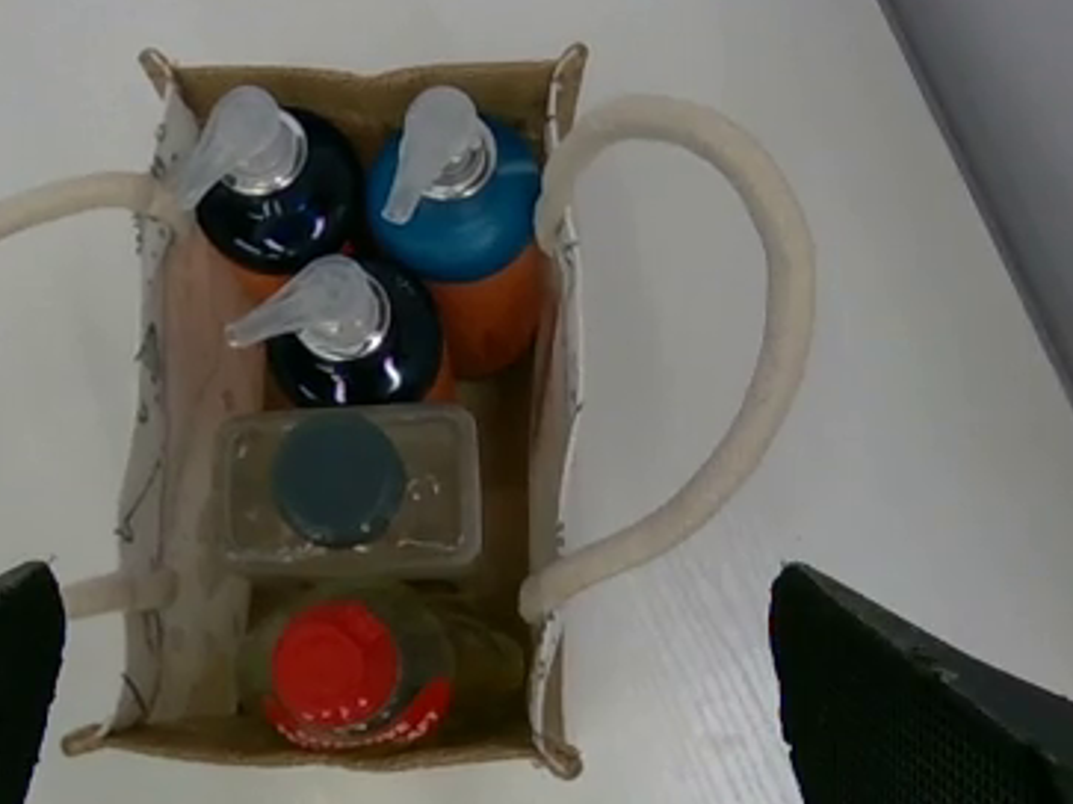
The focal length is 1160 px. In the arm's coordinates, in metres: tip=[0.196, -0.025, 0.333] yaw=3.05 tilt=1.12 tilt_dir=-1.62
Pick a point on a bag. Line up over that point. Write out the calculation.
Bag: pixel (184, 610)
Going straight down, the gripper lands at: (470, 652)
Offset right in the picture ≈ -0.092 m
Offset up in the picture ≈ 0.015 m
Picture right, in the arm's axes = (cos(yaw), sin(yaw)) = (cos(3.05), sin(3.05)) = (-0.996, 0.091)
Picture up, in the arm's axes = (-sin(yaw), cos(yaw)) = (-0.091, -0.996)
Move = offset right × picture right + offset up × picture up = -0.092 × (-0.996, 0.091) + 0.015 × (-0.091, -0.996) = (0.090, -0.023) m
Goal = tip + move = (0.196, -0.025) + (0.090, -0.023) = (0.286, -0.048) m
Length of the move = √(0.090² + (-0.023)²) = 0.093 m
Lined up already (within 0.02 m)? 0.093 ≥ 0.02, so no
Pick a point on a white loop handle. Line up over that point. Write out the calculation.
White loop handle: pixel (631, 116)
Going straight down, the gripper lands at: (470, 652)
Offset right in the picture ≈ 0.043 m
Offset up in the picture ≈ 0.120 m
Picture right, in the arm's axes = (cos(yaw), sin(yaw)) = (cos(3.05), sin(3.05)) = (-0.996, 0.091)
Picture up, in the arm's axes = (-sin(yaw), cos(yaw)) = (-0.091, -0.996)
Move = offset right × picture right + offset up × picture up = 0.043 × (-0.996, 0.091) + 0.120 × (-0.091, -0.996) = (-0.054, -0.116) m
Goal = tip + move = (0.196, -0.025) + (-0.054, -0.116) = (0.142, -0.141) m
Length of the move = √((-0.054)² + (-0.116)²) = 0.128 m
Lined up already (within 0.02 m)? 0.128 ≥ 0.02, so no
